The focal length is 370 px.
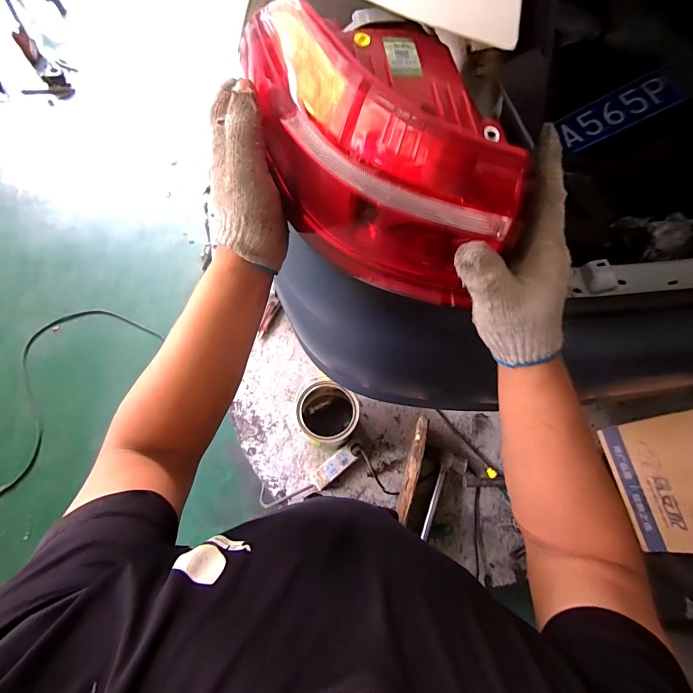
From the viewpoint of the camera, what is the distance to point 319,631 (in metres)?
0.228

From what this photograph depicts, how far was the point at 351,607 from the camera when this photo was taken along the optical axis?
24.7cm

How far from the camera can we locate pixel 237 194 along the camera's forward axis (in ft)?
0.974

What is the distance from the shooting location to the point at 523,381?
32.8 centimetres

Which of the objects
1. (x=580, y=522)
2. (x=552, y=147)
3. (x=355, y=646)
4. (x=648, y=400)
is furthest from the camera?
(x=648, y=400)

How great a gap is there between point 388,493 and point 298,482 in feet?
0.813

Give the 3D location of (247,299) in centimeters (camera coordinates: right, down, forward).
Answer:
(-9.5, -4.5, 35.1)

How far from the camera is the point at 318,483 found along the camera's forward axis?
3.229 feet

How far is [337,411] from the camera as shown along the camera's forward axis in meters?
1.066

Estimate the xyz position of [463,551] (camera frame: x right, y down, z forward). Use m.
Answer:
(0.302, 0.528, 0.950)

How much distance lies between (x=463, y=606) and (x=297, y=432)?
0.830m

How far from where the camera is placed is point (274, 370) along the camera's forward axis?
113.7 cm

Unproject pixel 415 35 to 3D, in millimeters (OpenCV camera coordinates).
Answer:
(43, -194, 230)

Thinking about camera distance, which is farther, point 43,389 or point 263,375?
point 43,389

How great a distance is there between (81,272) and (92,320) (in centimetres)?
23.8

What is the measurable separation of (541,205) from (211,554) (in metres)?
0.354

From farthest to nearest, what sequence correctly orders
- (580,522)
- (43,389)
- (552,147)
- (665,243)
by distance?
(43,389), (665,243), (580,522), (552,147)

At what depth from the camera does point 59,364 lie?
171.8 cm

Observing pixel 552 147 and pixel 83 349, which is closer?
pixel 552 147

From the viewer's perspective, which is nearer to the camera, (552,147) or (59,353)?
(552,147)

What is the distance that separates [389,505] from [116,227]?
1.901 m

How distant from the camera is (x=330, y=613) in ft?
0.788

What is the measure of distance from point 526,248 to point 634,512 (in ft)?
3.316
